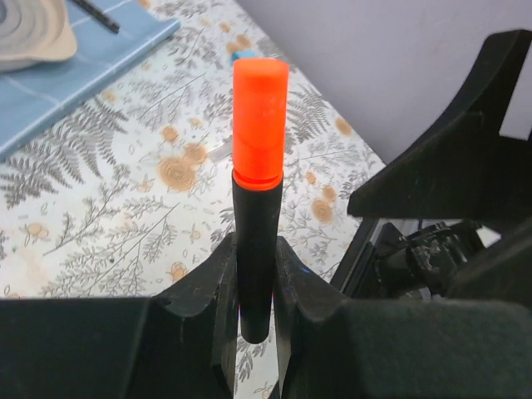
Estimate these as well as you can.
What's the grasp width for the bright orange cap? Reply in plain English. My estimate is 1.4 cm.
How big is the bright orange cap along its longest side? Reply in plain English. Probably 3.6 cm.
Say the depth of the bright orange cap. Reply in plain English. It's 8.1 cm away.
